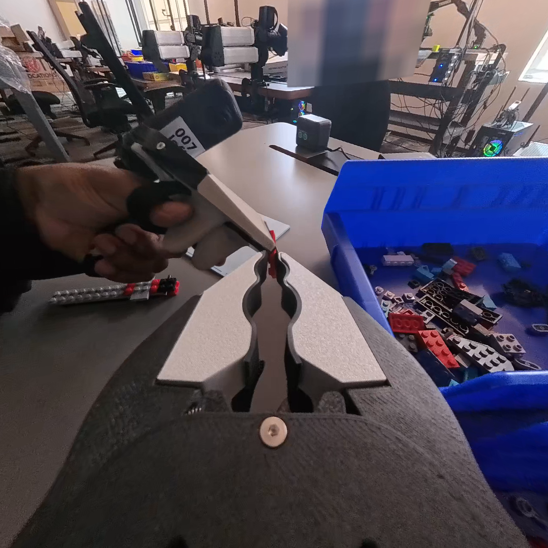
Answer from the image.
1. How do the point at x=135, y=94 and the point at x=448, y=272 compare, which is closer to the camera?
The point at x=448, y=272
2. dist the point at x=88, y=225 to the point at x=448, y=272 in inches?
13.4 inches
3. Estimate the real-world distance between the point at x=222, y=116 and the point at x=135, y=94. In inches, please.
46.4 inches
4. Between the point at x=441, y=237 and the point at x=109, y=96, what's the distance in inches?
131.3 inches
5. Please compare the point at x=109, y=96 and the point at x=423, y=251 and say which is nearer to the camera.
The point at x=423, y=251
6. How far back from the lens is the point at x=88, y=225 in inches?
7.0 inches
